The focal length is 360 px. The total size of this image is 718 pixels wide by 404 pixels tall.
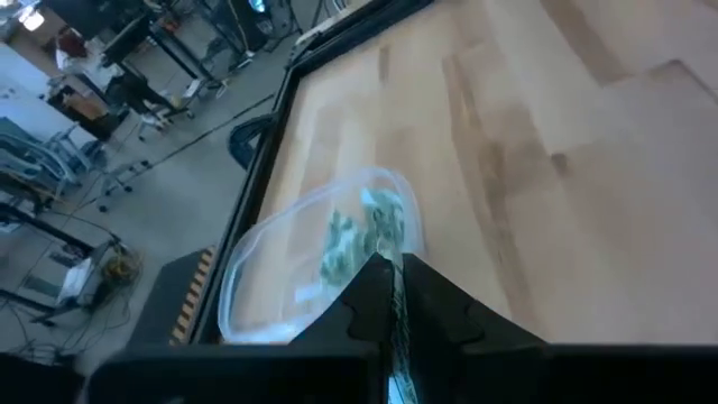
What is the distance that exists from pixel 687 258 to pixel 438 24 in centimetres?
35.1

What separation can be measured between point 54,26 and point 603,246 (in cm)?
539.5

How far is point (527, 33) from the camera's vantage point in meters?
0.32

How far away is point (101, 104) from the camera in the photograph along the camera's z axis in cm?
434.7

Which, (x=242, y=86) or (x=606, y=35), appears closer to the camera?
(x=606, y=35)

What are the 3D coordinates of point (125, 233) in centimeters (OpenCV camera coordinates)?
(-202.0, 24.1, 306.8)

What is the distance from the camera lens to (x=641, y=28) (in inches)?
9.89

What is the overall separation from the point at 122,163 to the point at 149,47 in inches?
55.99

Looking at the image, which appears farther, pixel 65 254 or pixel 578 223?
pixel 65 254

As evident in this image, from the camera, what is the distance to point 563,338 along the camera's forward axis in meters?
0.17

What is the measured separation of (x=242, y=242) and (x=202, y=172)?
2.96 m

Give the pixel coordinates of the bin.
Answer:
(320, 253)

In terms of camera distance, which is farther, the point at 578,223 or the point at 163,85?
the point at 163,85

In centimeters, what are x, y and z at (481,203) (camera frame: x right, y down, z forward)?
(7.8, -0.1, 23.8)

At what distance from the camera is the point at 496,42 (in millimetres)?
336

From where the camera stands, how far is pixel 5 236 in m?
3.30

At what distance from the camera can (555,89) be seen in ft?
0.86

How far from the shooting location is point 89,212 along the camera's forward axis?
3.67 m
